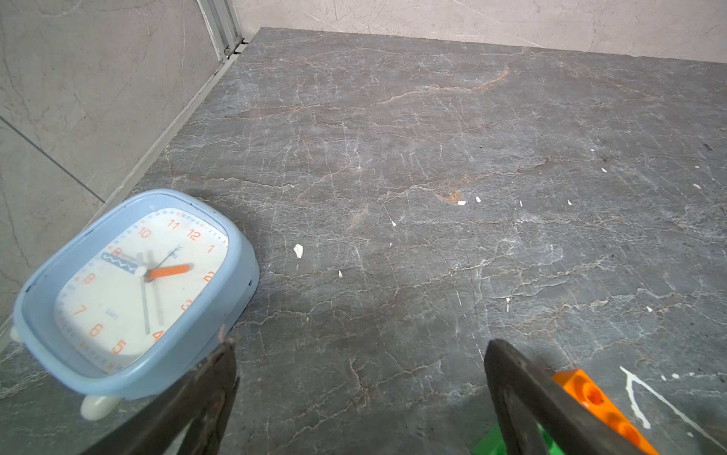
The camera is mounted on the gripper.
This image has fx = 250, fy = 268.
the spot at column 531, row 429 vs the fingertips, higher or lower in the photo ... lower
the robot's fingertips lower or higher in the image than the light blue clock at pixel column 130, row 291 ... lower
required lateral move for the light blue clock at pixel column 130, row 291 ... left
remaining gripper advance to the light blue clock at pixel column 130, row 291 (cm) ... 4.2
